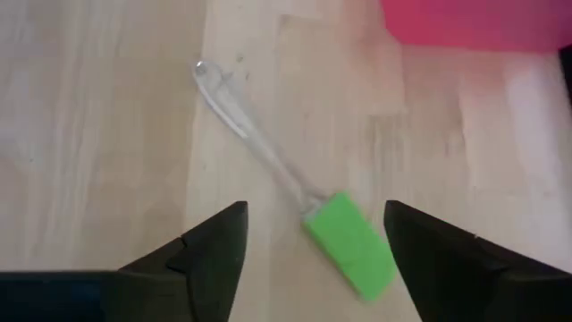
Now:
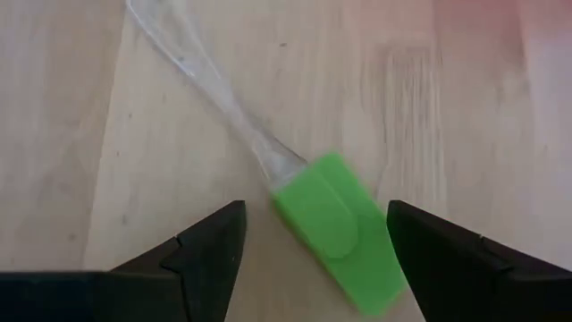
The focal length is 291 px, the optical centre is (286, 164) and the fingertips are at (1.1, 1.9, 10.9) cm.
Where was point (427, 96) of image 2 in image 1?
[401, 150]
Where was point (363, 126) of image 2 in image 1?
[361, 173]
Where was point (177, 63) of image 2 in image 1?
[235, 128]
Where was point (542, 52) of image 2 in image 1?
[473, 116]
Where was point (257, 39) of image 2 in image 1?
[292, 115]
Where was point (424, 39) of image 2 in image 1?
[398, 110]
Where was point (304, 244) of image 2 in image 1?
[325, 254]
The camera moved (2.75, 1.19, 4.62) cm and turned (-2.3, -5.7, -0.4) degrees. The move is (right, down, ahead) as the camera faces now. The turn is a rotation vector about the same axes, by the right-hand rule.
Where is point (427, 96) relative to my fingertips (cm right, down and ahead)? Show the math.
Match in image 1: (401, 150)
Lens distortion: small
Without the rotation = (401, 150) rotated by (2.3, 5.7, 0.4) degrees = (436, 138)
Parallax in y = 138 - 96 = 42 px
Pixels from centre = 138 - 164 = -26 px
Depth = (focal length × move down - pixels from centre × move ahead) / parallax = (291 × 1.19 - (-26) × 4.62) / 42 = (346.29 - (-120.12)) / 42 = 466.41 / 42 = 11.1 cm
Right of the camera = (x - centre x) × depth / focal length = (427 - 286) × 11.1 / 291 = 5.4 cm
Down from the camera = (y - centre y) × depth / focal length = (96 - 164) × 11.1 / 291 = -2.6 cm
From the fingertips = (right, down, depth) - fingertips = (5.4, -2.6, 11.1) - (1.1, 1.9, 10.9) = (4.3, -4.5, 0.2) cm
Between the fingers? no
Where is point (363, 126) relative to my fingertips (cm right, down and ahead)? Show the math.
Match in image 1: (361, 173)
Lens distortion: small
Without the rotation = (361, 173) rotated by (2.3, 5.7, 0.4) degrees = (393, 162)
Parallax in y = 162 - 126 = 36 px
Pixels from centre = 162 - 164 = -2 px
Depth = (focal length × move down - pixels from centre × move ahead) / parallax = (291 × 1.19 - (-2) × 4.62) / 36 = (346.29 - (-9.24)) / 36 = 355.53 / 36 = 9.9 cm
Right of the camera = (x - centre x) × depth / focal length = (363 - 286) × 9.9 / 291 = 2.6 cm
Down from the camera = (y - centre y) × depth / focal length = (126 - 164) × 9.9 / 291 = -1.3 cm
From the fingertips = (right, down, depth) - fingertips = (2.6, -1.3, 9.9) - (1.1, 1.9, 10.9) = (1.5, -3.2, -1.0) cm
Between the fingers? no
